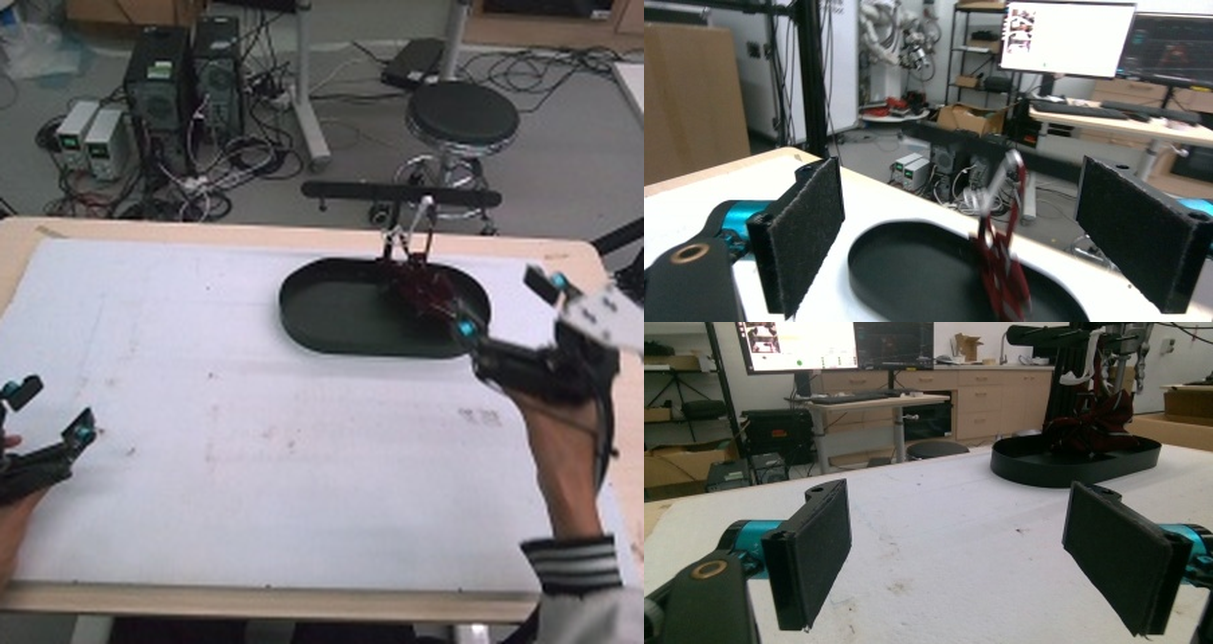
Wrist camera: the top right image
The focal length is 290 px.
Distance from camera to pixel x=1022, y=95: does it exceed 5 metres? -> no
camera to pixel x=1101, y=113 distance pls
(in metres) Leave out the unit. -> 1.4
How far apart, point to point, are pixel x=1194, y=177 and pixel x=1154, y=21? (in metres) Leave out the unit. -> 1.3
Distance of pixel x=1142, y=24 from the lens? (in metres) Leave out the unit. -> 1.4
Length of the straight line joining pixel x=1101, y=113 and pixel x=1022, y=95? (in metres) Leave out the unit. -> 1.4
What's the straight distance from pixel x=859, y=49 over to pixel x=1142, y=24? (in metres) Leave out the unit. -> 2.1
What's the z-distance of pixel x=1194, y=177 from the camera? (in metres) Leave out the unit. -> 2.1
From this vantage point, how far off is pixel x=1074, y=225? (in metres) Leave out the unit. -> 1.7
